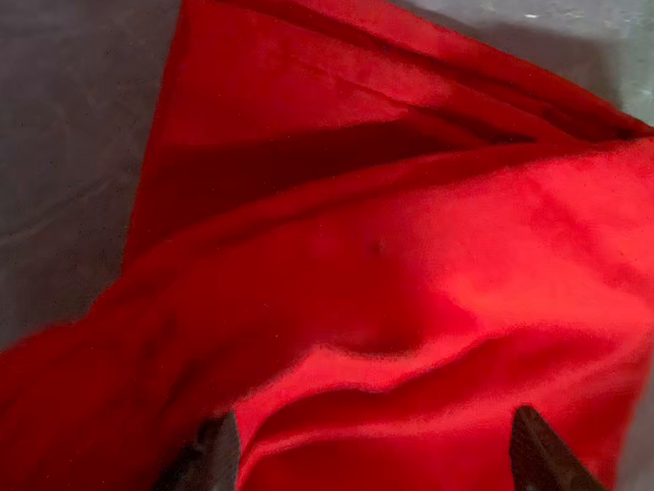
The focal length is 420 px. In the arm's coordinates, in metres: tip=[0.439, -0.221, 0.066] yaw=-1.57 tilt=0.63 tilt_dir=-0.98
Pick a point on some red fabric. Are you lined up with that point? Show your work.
Red fabric: at (434, 148)
Where the gripper would land if lowered vertically: (314, 370)
Gap right in the picture: about 0.044 m
Gap up in the picture: about 0.057 m
Picture right, in the arm's axes = (cos(yaw), sin(yaw)) = (cos(-1.57), sin(-1.57)) = (0.001, -1.000)
Picture up, in the arm's axes = (-sin(yaw), cos(yaw)) = (1.000, 0.001)
Move = gap right * picture right + gap up * picture up = 0.044 * (0.001, -1.000) + 0.057 * (1.000, 0.001) = (0.057, -0.044) m
New position = tip + move = (0.439, -0.221) + (0.057, -0.044) = (0.496, -0.265) m
Distance to move = sqrt(0.057^2 + (-0.044)^2) = 0.072 m
Lined up (within 0.02 m)? 0.072 >= 0.02, so no
